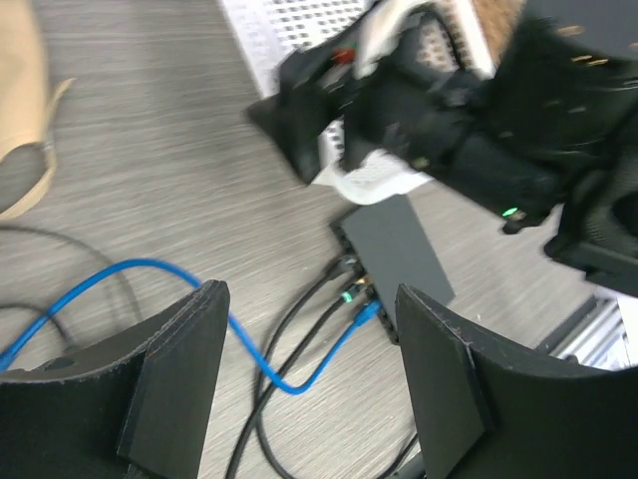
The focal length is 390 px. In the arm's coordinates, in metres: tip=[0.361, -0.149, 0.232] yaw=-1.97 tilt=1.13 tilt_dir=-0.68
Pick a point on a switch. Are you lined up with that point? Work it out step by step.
Switch: at (395, 243)
Going straight down, the gripper lands at: (182, 301)
Error right in the image ≈ 0.219 m
Error up in the image ≈ 0.065 m
Image right, in the arm's axes = (cos(yaw), sin(yaw)) = (cos(-1.97), sin(-1.97)) = (-0.389, -0.921)
Image up, in the arm's axes = (-sin(yaw), cos(yaw)) = (0.921, -0.389)
Move = error right × image right + error up × image up = 0.219 × (-0.389, -0.921) + 0.065 × (0.921, -0.389) = (-0.025, -0.227) m
Target = tip + move = (0.361, -0.149) + (-0.025, -0.227) = (0.336, -0.376) m
Length of the move = √((-0.025)² + (-0.227)²) = 0.228 m
Lined up (within 0.02 m)? 0.228 ≥ 0.02, so no
